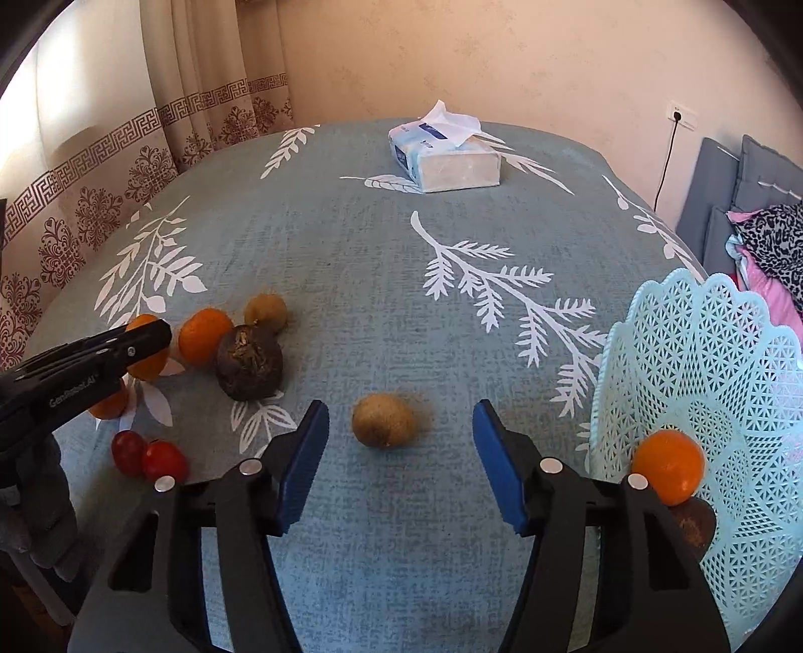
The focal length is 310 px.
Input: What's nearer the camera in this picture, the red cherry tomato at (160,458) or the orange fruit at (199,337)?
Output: red cherry tomato
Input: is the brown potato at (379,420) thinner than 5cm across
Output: yes
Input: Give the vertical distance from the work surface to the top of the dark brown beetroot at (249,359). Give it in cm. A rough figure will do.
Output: 3
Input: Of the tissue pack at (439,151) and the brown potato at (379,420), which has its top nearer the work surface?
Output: brown potato
